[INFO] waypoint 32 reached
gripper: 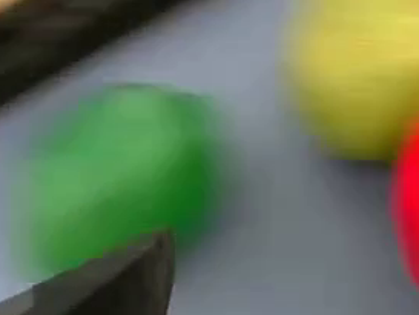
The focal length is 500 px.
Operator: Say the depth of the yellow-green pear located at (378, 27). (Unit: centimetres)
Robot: Roughly 16.5 cm from the viewpoint.
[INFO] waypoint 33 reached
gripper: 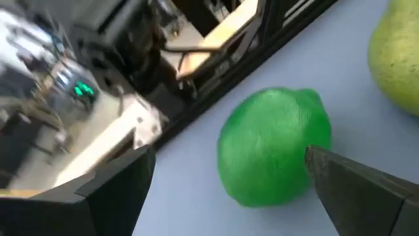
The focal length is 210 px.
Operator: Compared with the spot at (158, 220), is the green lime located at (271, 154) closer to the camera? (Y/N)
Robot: Y
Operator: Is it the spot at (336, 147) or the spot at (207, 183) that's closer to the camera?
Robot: Going with the spot at (336, 147).
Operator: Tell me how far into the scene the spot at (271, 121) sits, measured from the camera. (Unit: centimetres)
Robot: About 12.5 cm from the camera.
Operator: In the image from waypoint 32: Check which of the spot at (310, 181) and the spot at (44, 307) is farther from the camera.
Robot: Farther: the spot at (310, 181)
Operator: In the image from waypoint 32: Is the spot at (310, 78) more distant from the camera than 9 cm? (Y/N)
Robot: Y
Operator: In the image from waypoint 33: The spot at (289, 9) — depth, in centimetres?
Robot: 24.2 cm from the camera.
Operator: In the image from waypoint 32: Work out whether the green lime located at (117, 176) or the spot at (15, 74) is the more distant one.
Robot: the spot at (15, 74)
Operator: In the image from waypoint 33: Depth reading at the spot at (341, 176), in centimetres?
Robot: Maybe 8.1 cm.
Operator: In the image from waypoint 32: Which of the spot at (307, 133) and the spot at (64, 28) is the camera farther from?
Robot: The spot at (64, 28) is more distant.
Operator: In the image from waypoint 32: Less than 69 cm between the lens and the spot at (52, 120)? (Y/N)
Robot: Y
